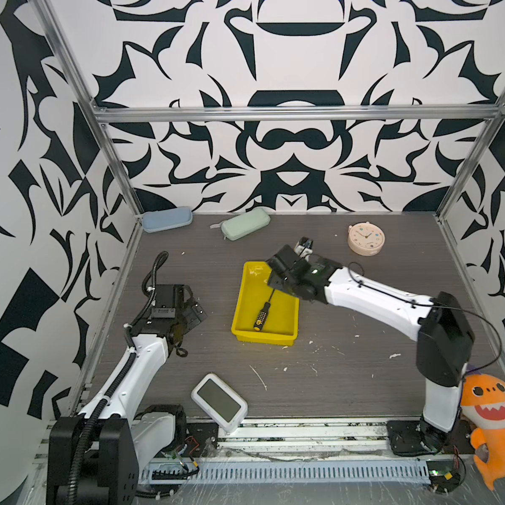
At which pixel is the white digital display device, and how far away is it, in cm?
(214, 399), 77.2 cm
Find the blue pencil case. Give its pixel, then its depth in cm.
(155, 221), 118.8 cm
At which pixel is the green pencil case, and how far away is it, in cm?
(236, 227), 116.7 cm
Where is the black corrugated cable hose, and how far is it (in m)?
(128, 332), 0.594 m
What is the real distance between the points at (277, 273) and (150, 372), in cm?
30.3
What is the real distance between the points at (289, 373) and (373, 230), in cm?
58.4
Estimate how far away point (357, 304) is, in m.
0.571
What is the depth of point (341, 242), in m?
1.151
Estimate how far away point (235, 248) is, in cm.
115.0
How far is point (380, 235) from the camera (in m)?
1.135
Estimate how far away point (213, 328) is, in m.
0.970
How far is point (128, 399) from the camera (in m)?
0.458
